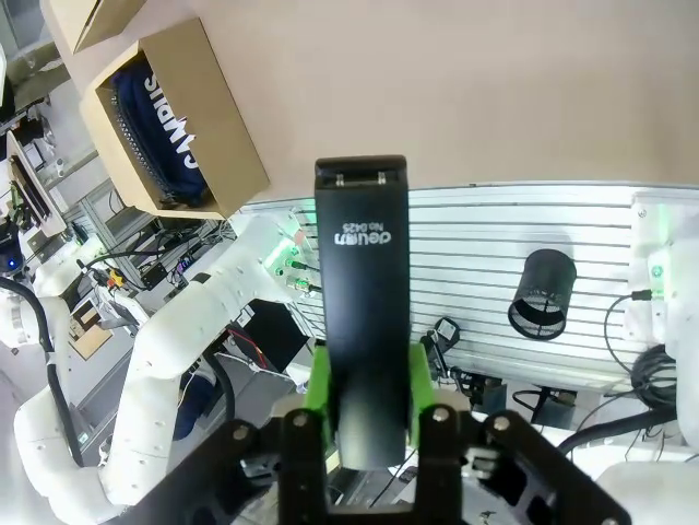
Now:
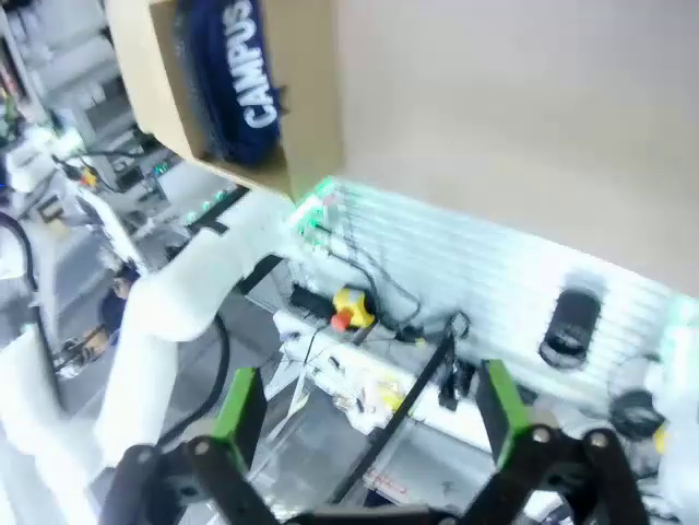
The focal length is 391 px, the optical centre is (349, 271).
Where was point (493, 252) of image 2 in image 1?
[448, 242]
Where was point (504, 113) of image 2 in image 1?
[350, 81]
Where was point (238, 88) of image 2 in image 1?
[172, 139]
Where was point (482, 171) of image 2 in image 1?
[359, 142]
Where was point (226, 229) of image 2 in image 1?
[208, 277]
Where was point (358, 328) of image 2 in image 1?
hidden
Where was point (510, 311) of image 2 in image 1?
[489, 301]
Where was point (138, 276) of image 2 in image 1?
hidden
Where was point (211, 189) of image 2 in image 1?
hidden
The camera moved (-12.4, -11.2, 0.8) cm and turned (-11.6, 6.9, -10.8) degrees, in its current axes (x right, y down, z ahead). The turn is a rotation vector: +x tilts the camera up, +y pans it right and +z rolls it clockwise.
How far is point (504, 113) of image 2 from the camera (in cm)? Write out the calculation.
Same point in image 1: (350, 81)
Lens distortion: too large to triangulate
Estimated depth ≈ 28.6 cm
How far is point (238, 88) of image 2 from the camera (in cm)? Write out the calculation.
Same point in image 1: (172, 139)
Lens distortion: too large to triangulate
Estimated depth ≈ 39.2 cm
